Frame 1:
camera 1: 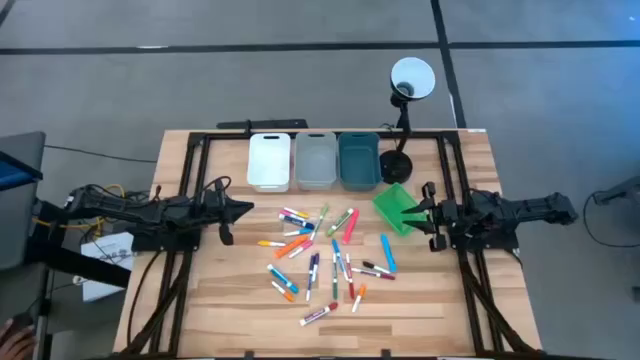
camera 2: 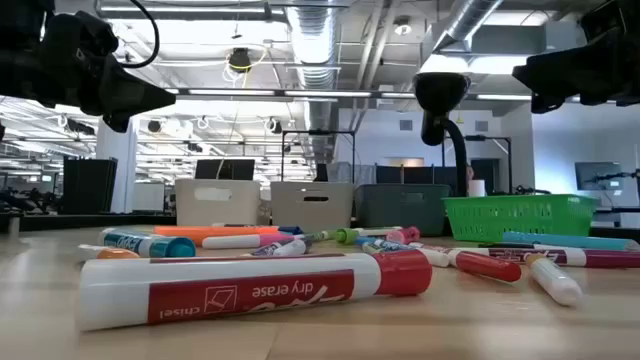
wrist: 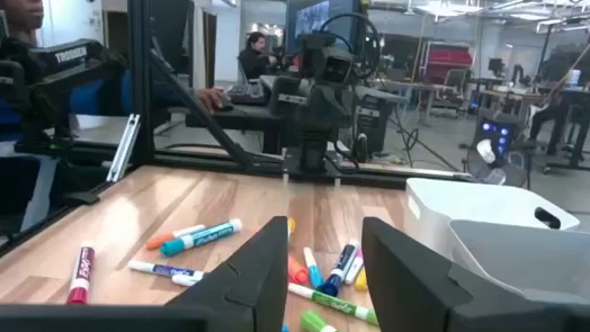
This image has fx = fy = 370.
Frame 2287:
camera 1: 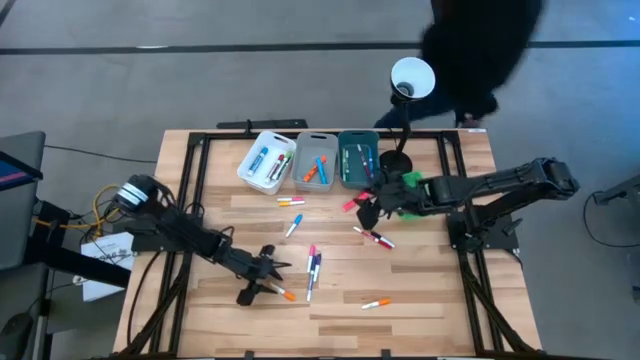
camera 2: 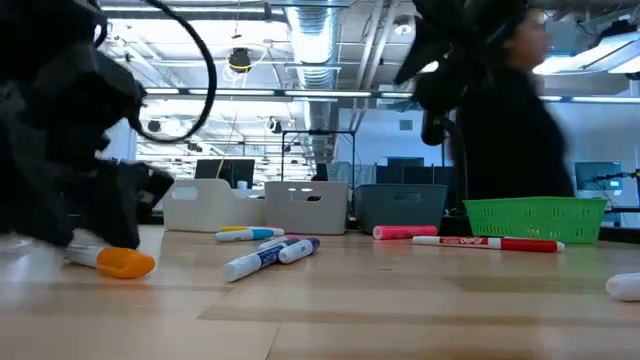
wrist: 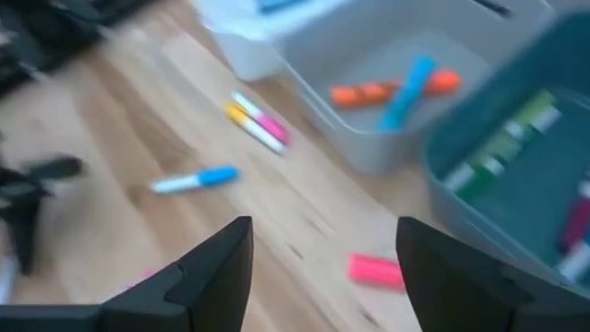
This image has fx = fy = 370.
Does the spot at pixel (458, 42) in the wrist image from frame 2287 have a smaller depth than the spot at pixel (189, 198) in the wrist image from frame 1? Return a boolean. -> True
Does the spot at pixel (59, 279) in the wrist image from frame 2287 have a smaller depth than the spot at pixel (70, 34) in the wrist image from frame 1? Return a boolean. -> True
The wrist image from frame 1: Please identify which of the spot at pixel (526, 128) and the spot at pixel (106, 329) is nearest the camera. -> The spot at pixel (106, 329)
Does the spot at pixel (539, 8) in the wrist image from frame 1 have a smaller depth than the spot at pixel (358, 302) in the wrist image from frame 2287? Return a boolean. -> False
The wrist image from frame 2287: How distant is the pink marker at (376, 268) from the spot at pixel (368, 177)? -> Approximately 8.8 cm
